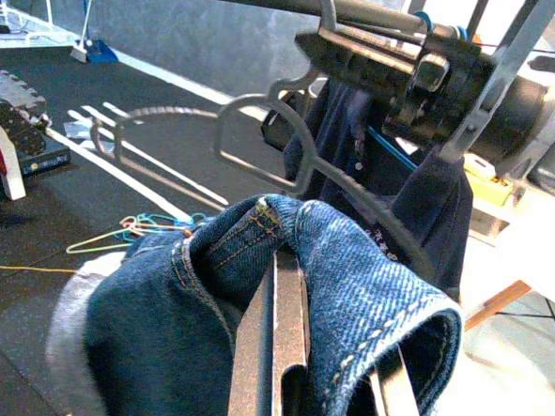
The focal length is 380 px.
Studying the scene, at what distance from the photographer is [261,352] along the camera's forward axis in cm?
6.9

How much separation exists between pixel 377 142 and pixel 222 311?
0.598m

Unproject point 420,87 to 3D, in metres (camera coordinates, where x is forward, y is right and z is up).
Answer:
(0.185, 0.069, 0.058)

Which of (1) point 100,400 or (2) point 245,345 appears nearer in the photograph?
(2) point 245,345

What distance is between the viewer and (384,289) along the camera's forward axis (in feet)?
0.229

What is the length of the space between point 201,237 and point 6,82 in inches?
49.54

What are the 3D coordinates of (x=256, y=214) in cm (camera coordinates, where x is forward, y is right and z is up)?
(11.1, -0.6, -0.2)

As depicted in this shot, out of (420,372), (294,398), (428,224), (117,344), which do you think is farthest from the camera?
(428,224)

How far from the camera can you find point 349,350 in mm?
63

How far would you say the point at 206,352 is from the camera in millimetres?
124

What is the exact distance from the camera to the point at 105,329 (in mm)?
139

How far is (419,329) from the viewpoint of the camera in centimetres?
8.1

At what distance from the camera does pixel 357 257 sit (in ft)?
0.260

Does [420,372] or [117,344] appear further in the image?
[117,344]

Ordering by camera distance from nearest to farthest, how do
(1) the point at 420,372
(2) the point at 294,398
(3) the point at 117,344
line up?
(2) the point at 294,398 < (1) the point at 420,372 < (3) the point at 117,344

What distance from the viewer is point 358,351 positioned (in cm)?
6.2

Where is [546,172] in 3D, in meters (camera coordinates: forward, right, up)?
(0.195, 0.138, 0.018)

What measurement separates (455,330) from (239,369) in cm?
4.2

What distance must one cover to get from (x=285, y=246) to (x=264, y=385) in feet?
0.151

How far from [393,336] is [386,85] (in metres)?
0.165

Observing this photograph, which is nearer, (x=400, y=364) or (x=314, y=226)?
(x=400, y=364)

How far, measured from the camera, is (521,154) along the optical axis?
7.83 inches

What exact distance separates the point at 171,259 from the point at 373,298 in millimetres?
72
